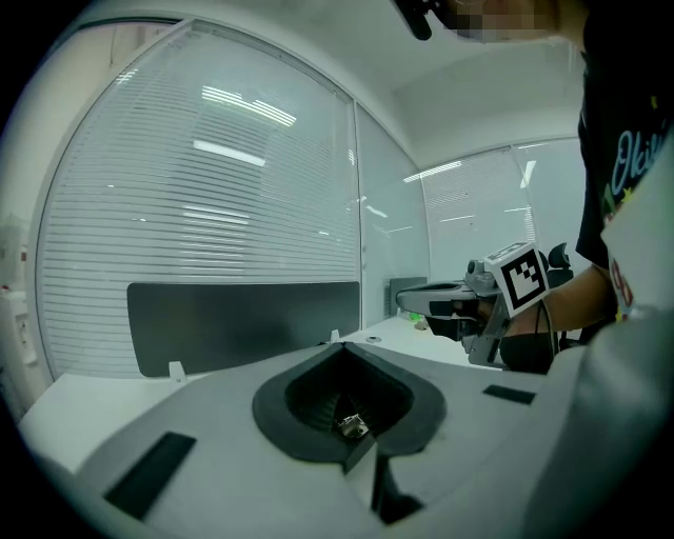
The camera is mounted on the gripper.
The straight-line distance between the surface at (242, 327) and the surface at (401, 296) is 42.2 cm.
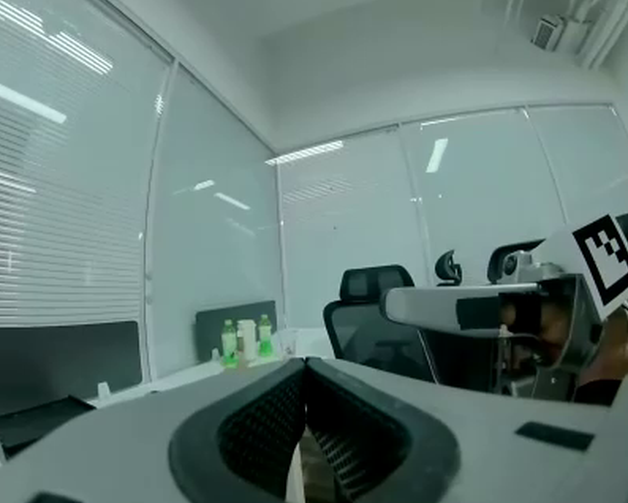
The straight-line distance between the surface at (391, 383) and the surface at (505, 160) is 224.3 cm.
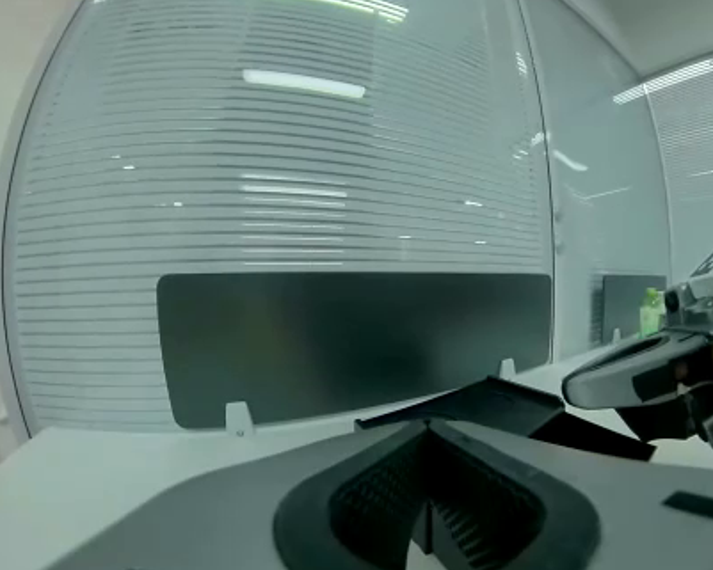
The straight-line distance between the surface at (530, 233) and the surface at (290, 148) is 59.0 cm.
